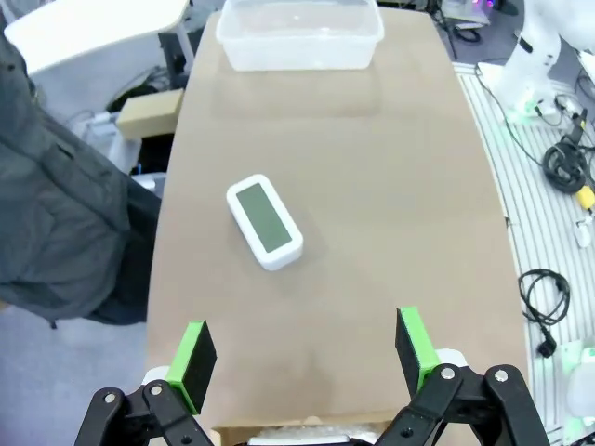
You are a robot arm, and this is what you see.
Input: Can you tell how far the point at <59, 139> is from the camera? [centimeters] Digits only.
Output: 44.2
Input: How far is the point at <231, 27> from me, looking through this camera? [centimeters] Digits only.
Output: 61.9
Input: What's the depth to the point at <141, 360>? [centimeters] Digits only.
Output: 130.0
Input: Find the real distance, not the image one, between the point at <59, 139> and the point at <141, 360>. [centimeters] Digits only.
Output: 116.8
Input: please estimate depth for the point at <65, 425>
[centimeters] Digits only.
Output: 115.8
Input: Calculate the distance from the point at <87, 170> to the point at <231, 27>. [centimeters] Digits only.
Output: 41.1
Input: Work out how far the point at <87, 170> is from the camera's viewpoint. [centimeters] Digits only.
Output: 51.1
